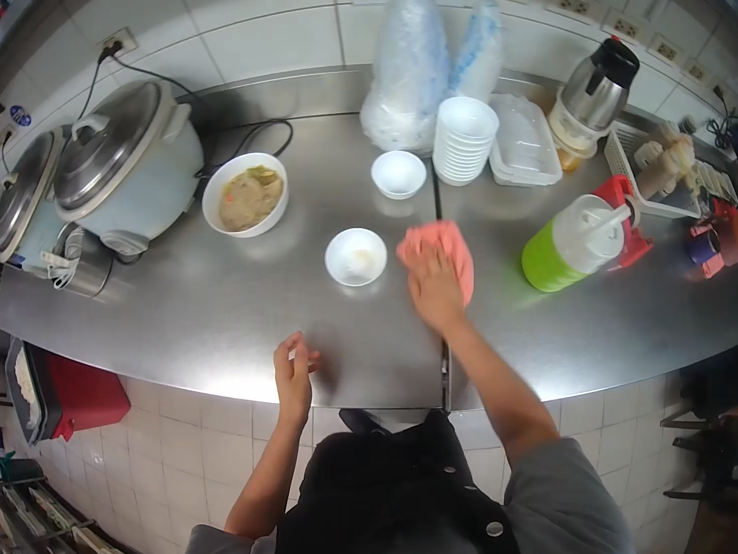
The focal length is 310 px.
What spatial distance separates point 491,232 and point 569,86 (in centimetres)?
38.5

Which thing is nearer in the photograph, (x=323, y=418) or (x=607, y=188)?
(x=607, y=188)

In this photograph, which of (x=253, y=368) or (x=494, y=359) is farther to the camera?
(x=253, y=368)

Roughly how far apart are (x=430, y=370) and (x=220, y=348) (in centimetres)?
41.5

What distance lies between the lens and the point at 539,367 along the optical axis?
531 mm

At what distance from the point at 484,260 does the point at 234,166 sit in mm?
575

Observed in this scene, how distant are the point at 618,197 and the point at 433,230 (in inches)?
18.14

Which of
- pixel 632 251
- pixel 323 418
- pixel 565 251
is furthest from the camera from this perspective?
pixel 323 418

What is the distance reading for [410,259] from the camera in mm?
574

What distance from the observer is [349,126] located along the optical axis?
0.722 metres

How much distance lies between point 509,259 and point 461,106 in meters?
0.330

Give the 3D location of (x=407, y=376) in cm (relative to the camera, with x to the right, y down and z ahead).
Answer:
(7.0, 18.1, 54.4)

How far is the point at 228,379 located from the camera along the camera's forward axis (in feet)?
1.807

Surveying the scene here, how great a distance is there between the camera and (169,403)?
1.390 meters

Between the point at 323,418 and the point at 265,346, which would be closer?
the point at 265,346

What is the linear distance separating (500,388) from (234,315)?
510 millimetres

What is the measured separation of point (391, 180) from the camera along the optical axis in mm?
597

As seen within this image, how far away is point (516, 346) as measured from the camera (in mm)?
555

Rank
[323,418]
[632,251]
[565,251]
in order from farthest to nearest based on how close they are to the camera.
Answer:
[323,418]
[632,251]
[565,251]

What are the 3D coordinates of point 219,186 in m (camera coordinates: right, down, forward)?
(-0.321, -0.193, 0.594)

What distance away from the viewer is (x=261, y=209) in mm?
590

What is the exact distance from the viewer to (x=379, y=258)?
56.2cm

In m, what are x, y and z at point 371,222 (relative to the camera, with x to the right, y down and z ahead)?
(0.005, -0.116, 0.661)
